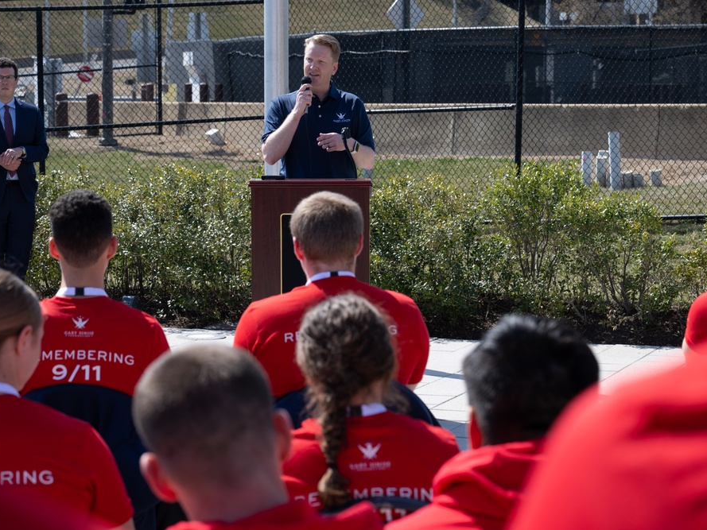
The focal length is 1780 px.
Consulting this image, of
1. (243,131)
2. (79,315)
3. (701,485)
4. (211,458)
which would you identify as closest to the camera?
(701,485)

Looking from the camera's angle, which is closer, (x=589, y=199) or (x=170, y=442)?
(x=170, y=442)

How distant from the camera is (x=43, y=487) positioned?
4.55 meters

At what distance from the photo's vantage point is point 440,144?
37.6 m

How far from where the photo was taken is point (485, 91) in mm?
38097

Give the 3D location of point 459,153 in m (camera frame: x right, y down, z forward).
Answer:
(2.19, -2.31, 36.88)

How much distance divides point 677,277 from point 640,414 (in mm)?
13605

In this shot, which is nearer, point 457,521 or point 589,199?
point 457,521

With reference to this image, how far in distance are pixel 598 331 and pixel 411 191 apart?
2.45 meters

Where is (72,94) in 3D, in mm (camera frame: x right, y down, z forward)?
(-11241, -6847, 71229)

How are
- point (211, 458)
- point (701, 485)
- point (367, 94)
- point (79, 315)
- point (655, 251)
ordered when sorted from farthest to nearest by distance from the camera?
1. point (367, 94)
2. point (655, 251)
3. point (79, 315)
4. point (211, 458)
5. point (701, 485)

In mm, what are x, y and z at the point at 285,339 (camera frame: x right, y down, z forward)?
(-242, 265, 6302)

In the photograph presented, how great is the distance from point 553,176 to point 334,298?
37.0 ft

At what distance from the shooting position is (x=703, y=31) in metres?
34.0

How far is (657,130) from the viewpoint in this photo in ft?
112

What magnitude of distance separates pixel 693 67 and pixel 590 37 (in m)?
7.17

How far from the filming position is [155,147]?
45030 mm

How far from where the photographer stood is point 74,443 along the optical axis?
15.3 ft

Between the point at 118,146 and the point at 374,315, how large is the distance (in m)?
40.5

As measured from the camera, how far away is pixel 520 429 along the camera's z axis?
3.63m

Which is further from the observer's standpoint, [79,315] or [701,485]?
[79,315]

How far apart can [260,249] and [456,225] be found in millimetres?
5005

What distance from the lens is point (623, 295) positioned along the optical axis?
15.1m
